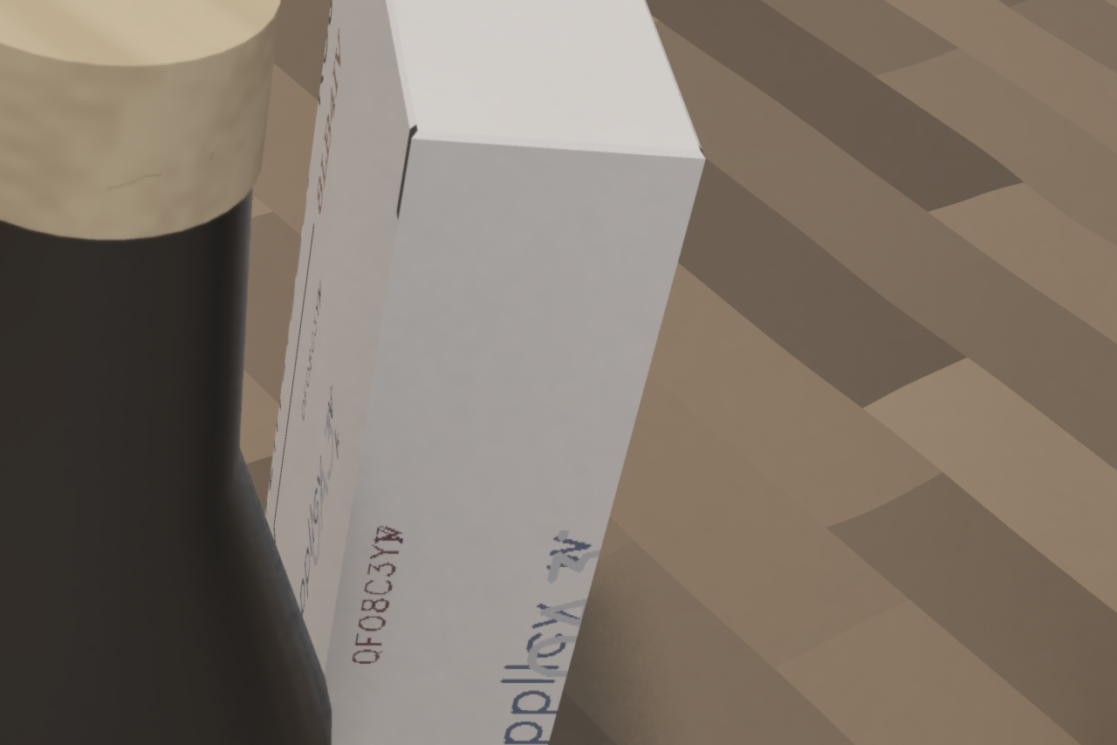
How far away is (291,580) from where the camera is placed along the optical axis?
38.3cm

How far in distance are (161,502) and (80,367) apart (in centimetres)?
1.9

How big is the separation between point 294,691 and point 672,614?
24.5 centimetres

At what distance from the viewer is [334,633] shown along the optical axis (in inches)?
12.87

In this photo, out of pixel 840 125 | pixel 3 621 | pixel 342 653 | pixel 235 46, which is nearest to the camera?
pixel 235 46

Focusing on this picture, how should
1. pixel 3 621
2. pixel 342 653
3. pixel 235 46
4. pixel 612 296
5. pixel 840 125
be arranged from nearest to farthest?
pixel 235 46, pixel 3 621, pixel 612 296, pixel 342 653, pixel 840 125

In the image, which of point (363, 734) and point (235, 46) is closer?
point (235, 46)

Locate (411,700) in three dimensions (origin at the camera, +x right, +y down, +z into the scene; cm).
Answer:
(-2.4, 5.4, 34.0)

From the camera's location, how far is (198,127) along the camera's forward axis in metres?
0.17

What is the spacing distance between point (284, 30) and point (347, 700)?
33.5cm

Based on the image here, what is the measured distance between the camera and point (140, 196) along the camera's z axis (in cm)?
17.2

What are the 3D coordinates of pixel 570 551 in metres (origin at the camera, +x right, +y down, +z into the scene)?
(0.002, 0.028, 0.323)

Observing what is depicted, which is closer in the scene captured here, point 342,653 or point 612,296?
point 612,296

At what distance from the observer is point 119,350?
0.595 ft

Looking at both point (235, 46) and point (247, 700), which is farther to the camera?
point (247, 700)

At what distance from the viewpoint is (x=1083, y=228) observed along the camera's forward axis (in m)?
0.62

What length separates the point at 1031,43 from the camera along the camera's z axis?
715mm

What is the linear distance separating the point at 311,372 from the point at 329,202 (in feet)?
0.11

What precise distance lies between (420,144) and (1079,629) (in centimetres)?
26.9

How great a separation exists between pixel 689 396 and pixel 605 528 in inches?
8.06

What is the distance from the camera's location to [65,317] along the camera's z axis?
7.02 inches

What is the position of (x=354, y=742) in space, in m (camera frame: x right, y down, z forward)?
(-0.034, 0.062, 0.344)

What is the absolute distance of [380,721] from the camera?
34.2 centimetres
